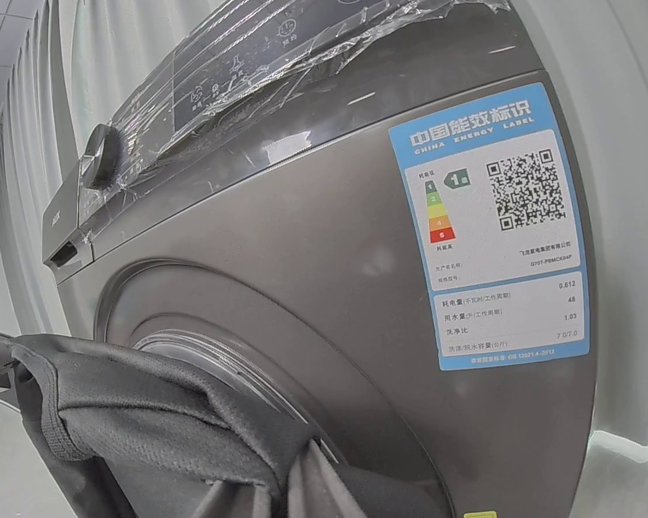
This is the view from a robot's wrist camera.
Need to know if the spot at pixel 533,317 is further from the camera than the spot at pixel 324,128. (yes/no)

no

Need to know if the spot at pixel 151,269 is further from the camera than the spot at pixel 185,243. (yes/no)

yes

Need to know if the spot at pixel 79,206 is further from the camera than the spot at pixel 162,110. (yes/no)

yes

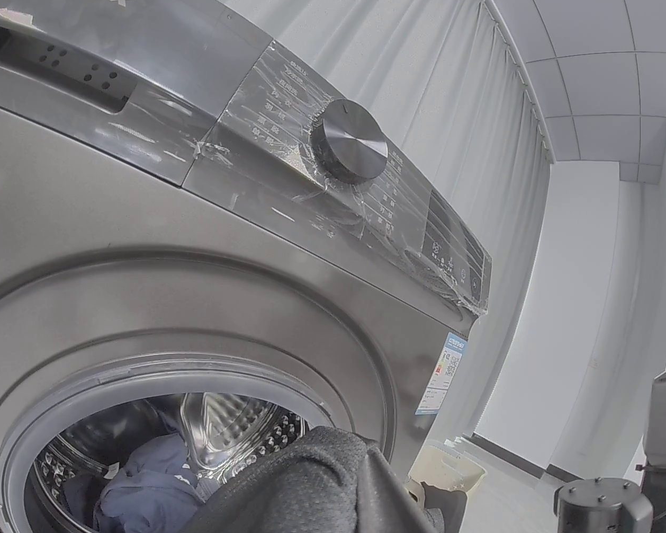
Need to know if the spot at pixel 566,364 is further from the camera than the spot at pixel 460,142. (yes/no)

yes

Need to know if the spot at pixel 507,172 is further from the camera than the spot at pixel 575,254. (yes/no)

no

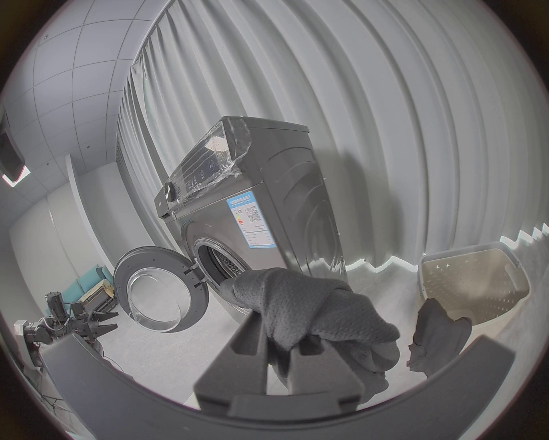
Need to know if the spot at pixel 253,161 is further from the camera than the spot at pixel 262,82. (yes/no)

no

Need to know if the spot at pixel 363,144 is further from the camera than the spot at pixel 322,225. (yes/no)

yes

